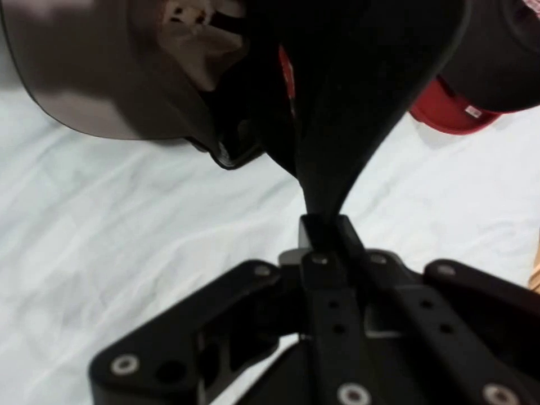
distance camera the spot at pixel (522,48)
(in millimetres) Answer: 449
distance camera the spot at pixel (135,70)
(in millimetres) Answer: 297
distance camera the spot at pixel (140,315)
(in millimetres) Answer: 425
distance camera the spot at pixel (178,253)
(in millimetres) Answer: 416
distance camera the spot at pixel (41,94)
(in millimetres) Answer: 273
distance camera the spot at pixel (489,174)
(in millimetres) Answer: 660
